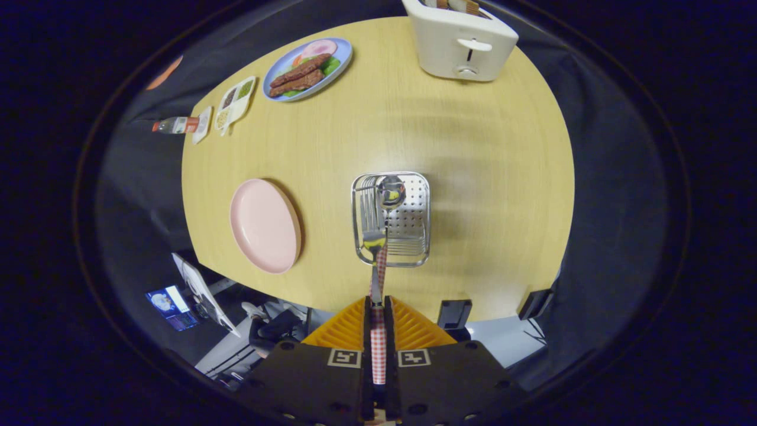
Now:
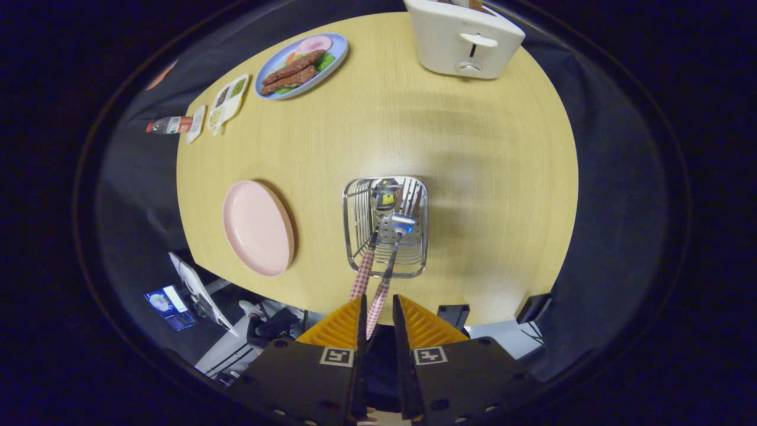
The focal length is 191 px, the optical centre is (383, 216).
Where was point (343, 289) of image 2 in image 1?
[349, 285]
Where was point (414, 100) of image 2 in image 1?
[416, 103]
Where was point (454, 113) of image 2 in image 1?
[454, 115]
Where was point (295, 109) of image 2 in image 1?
[302, 111]
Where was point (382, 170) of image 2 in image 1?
[387, 168]
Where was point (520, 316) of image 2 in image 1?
[522, 312]
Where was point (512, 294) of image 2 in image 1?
[513, 290]
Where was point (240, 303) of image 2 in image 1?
[242, 304]
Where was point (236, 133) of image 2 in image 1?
[244, 134]
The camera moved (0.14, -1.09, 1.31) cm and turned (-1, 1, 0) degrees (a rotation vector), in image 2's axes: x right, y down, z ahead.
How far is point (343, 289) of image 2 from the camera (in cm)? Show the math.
Match in image 1: (349, 285)
Lens distortion: too large to triangulate
Depth by eye ~ 32.8 cm
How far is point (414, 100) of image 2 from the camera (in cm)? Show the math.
Match in image 1: (416, 103)
Lens distortion: too large to triangulate
Depth by eye ~ 22.1 cm
